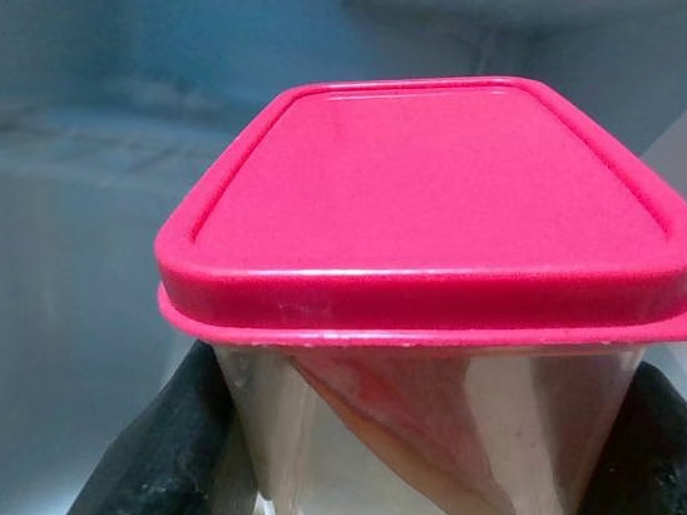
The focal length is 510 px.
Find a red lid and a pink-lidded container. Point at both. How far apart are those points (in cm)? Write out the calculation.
Red lid: pixel (426, 212), depth ≈ 6.5 cm
Pink-lidded container: pixel (429, 272), depth ≈ 5.3 cm
Difference across the image ≈ 0.8 cm
Depth difference = 6.5 − 5.3 = 1.2 cm
Straight-line distance = √(difference across the image² + depth difference²) = √(0.8² + 1.2²) = 1.4 cm
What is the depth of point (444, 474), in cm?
7.3
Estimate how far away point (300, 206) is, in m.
0.068
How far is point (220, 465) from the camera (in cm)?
6.4
